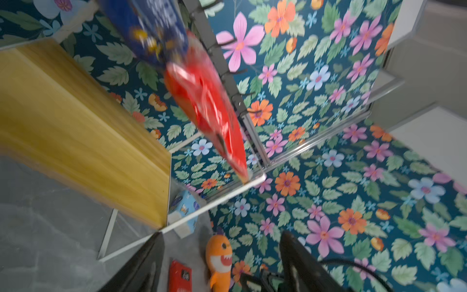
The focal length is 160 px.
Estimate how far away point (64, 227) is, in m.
0.298
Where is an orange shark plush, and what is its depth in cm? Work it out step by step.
Position in the image: (218, 248)
Edge pixels: (207, 263), (231, 263)
Apparent span = 231 - 207 = 24 px
Real span ~ 9.2 cm
Distance = focal length * real span / apparent span = 160 * 9.2 / 24 = 61.3 cm
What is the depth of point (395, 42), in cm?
70.7
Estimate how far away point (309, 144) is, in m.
0.849
